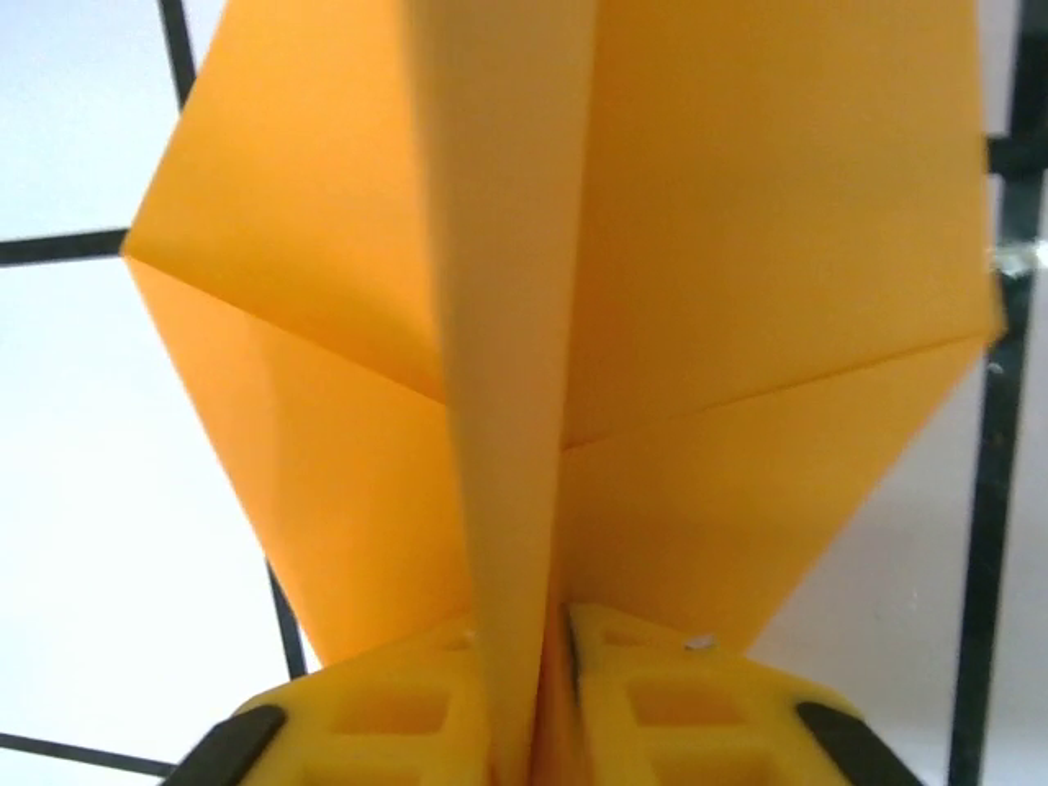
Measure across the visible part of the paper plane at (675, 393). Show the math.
True size ≈ 10.0 cm
Endpoints: (190, 393), (945, 393)
Size in the image = 945 − 190 = 755 px
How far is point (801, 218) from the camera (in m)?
0.073
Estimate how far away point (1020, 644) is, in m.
0.078
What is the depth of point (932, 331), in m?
0.073
